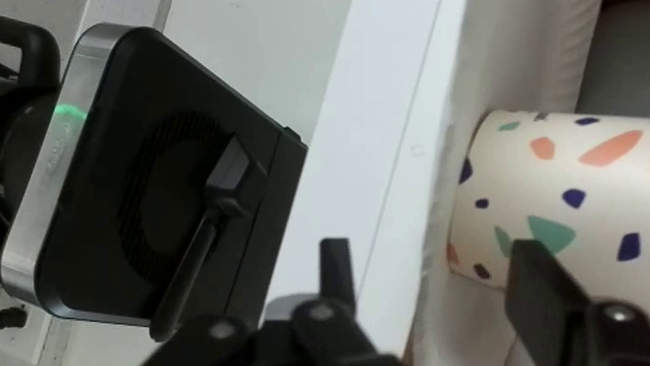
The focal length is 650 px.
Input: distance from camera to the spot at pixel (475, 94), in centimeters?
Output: ~21.1 centimeters
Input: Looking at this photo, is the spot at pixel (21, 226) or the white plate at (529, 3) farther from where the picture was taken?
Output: the spot at pixel (21, 226)
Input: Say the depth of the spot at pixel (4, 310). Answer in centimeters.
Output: ~68.3 centimeters
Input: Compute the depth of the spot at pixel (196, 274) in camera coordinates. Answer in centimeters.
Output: ~44.4 centimeters
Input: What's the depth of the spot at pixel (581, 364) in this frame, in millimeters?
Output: ~128 millimeters
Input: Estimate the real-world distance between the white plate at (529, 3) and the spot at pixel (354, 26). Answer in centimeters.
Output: ~6.5 centimeters
